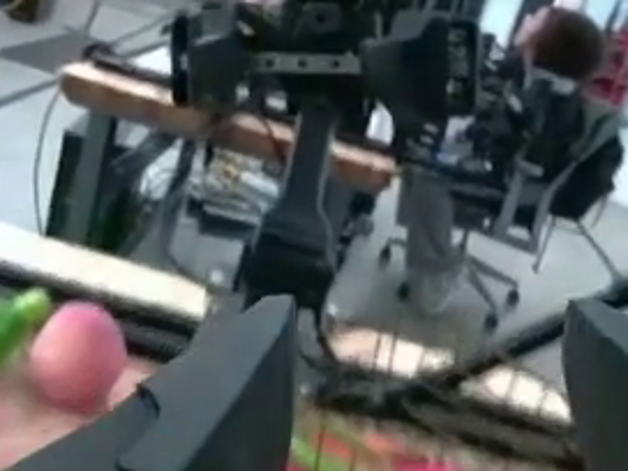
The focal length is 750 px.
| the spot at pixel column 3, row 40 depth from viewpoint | 5.21 m |
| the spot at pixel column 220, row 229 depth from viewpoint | 2.89 m |
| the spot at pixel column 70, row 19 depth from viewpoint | 5.78 m |
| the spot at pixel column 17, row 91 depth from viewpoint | 4.30 m |
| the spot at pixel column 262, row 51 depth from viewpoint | 0.50 m |
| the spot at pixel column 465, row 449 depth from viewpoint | 0.72 m |
